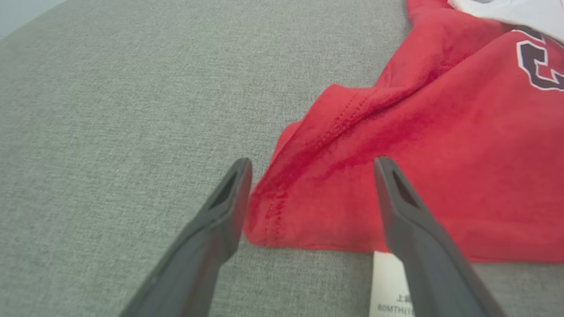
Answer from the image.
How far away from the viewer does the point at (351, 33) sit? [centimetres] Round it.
25 centimetres
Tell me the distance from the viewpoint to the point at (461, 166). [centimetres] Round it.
14 centimetres
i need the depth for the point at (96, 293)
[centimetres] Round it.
13 centimetres
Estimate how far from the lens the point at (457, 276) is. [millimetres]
62 millimetres
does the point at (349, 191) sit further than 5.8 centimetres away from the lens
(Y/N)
Y
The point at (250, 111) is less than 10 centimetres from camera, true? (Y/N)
N
